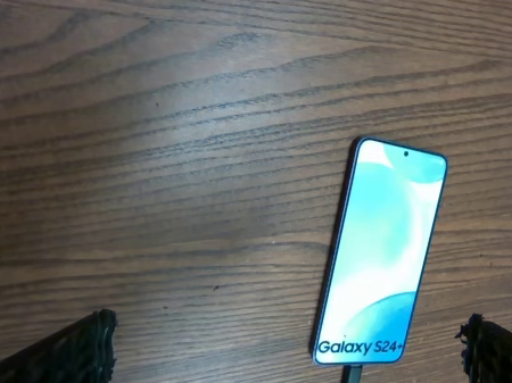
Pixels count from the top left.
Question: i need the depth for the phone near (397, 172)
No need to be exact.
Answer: roughly 25 centimeters

